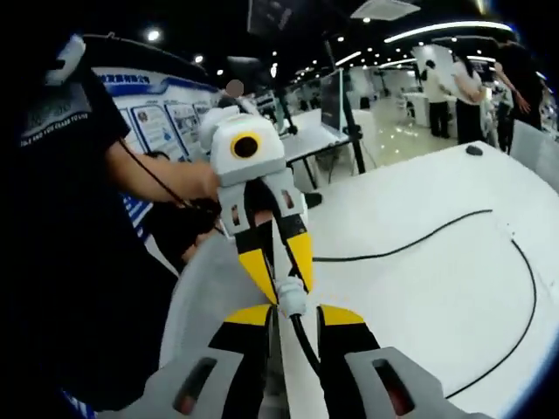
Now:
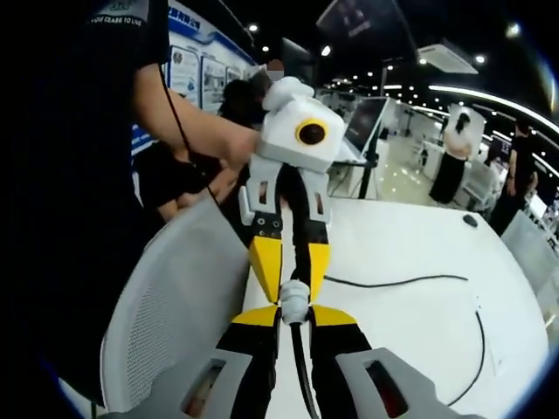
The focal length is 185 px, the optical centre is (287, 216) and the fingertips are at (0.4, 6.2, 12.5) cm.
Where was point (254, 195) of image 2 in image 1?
[229, 222]
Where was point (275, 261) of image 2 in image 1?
[262, 268]
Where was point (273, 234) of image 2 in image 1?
[253, 246]
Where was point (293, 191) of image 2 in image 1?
[263, 201]
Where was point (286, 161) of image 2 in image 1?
[245, 179]
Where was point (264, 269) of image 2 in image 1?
[254, 279]
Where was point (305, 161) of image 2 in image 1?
[257, 170]
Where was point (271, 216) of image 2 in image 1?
[247, 232]
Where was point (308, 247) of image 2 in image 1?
[288, 243]
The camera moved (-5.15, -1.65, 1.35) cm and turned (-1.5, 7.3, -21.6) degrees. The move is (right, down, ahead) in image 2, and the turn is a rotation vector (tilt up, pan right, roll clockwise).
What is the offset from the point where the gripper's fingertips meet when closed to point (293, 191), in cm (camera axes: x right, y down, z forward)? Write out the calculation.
In image 1: (263, 201)
Lens distortion: small
With the camera's turn undone = (263, 201) rotated by (1.5, -7.3, 21.6) degrees = (247, 183)
Shift in x = 247 - 293 = -46 px
Pixels from centre = 247 - 287 = -40 px
Depth = (focal length * move right - pixels from centre * move ahead) / shift = (185 * (-5.15) - (-40) * 1.35) / (-46) = (-952.75 - (-54)) / (-46) = -898.75 / (-46) = 19.5 cm
Right of the camera = (x - centre x) * depth / focal length = (293 - 287) * 19.5 / 185 = 0.6 cm
Down from the camera = (y - centre y) * depth / focal length = (191 - 216) * 19.5 / 185 = -2.6 cm
From the fingertips = (right, down, depth) - fingertips = (0.6, -2.6, 19.5) - (0.4, 6.2, 12.5) = (0.2, -8.8, 7.0) cm
Is that point where the fingertips would close? no
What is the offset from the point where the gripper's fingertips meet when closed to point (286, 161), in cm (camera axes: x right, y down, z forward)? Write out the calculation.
In image 1: (245, 179)
Lens distortion: small
With the camera's turn undone = (245, 179) rotated by (1.5, -7.3, 21.6) degrees = (238, 155)
Shift in x = 238 - 286 = -48 px
Pixels from centre = 238 - 287 = -49 px
Depth = (focal length * move right - pixels from centre * move ahead) / shift = (185 * (-5.15) - (-49) * 1.35) / (-48) = (-952.75 - (-66.15)) / (-48) = -886.6 / (-48) = 18.5 cm
Right of the camera ~ -0.2 cm
Down from the camera ~ -5.7 cm
From the fingertips = (right, down, depth) - fingertips = (-0.2, -5.7, 18.5) - (0.4, 6.2, 12.5) = (-0.6, -11.9, 6.0) cm
Is that point where the fingertips would close? no
